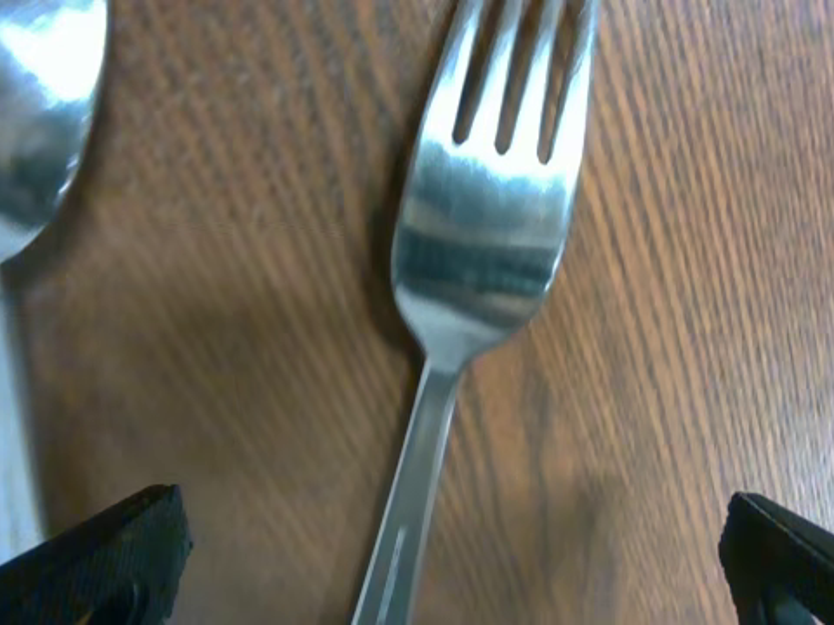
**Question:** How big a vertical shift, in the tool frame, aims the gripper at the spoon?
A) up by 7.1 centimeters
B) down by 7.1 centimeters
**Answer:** A) up by 7.1 centimeters

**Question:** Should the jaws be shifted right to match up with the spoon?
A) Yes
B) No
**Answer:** B) No

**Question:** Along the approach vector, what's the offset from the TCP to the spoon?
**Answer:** 2.6 centimeters

